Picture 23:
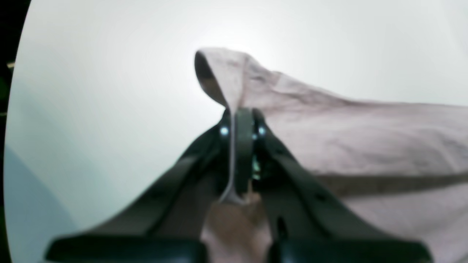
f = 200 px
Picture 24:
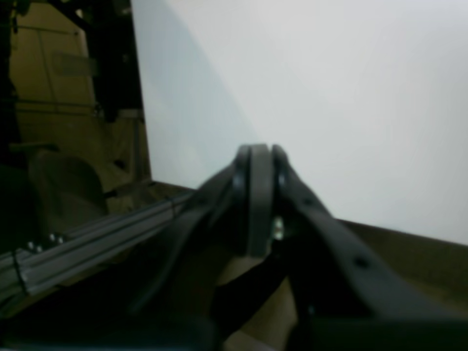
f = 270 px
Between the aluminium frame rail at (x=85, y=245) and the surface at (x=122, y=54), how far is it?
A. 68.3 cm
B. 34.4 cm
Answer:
A
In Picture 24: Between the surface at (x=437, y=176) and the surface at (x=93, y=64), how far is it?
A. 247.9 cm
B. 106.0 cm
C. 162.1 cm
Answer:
B
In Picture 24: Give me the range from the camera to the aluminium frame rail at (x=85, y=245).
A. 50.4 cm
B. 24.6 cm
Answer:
A
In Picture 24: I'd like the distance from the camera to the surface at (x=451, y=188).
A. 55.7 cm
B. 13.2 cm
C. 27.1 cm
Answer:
B
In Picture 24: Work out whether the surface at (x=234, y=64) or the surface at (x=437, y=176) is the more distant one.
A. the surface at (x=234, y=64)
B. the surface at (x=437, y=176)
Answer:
A
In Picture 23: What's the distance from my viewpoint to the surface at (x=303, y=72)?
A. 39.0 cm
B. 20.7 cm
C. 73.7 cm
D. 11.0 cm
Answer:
B
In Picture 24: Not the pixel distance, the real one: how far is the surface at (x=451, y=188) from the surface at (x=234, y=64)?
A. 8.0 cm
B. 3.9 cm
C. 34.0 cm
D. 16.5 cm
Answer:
D
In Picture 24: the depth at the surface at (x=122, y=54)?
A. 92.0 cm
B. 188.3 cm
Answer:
A
